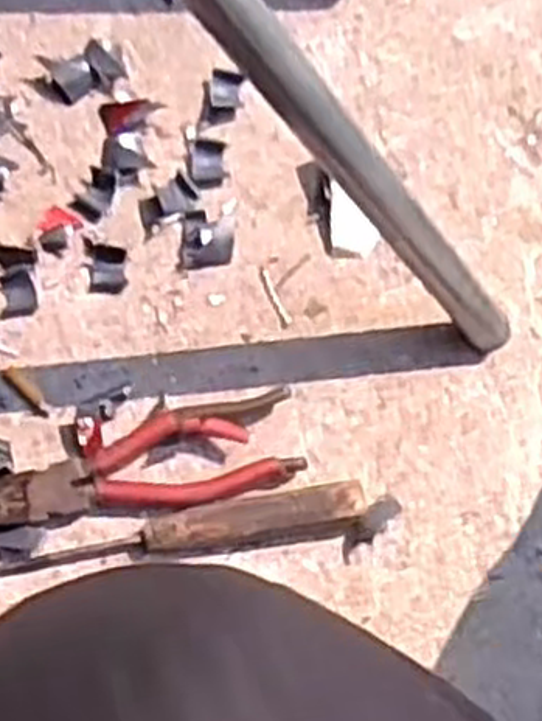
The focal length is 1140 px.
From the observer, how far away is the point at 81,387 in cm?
66.8

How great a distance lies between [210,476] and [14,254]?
17.9cm

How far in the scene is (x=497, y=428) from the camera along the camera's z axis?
2.211 ft

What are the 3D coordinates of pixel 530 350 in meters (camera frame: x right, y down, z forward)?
(0.149, -0.004, 0.681)

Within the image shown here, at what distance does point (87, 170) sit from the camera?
0.693 meters

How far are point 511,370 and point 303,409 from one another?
4.80 inches

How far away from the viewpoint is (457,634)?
652 millimetres

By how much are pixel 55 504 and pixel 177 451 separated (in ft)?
0.257

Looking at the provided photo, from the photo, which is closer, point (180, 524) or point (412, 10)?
point (180, 524)

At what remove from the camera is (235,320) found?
0.681 meters

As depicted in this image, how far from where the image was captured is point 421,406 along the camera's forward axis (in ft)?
2.216

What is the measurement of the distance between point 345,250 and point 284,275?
0.039 m

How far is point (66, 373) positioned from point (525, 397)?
0.269m

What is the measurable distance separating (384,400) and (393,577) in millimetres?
103

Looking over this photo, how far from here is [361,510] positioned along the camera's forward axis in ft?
2.104

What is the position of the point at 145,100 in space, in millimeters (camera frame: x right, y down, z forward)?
(-77, -156, 701)

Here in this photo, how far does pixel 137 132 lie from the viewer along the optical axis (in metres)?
0.697

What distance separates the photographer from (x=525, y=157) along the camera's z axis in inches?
27.72

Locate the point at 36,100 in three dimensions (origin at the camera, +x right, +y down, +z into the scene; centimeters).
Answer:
(-14.3, -15.8, 70.0)
